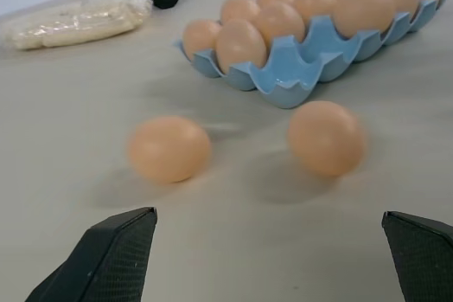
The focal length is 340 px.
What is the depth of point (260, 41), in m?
0.265
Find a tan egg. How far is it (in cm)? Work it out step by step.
Pixel: (326, 137)
Edges: (298, 109), (356, 167)
Size in pixels = sqrt((356 - 298)**2 + (167 - 109)**2) = 82 px
Real size ~ 4.6 cm
Depth = focal length * real size / size in pixels = 340 * 4.6 / 82 = 19.1 cm
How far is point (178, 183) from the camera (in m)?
0.214
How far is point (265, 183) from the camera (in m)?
0.202
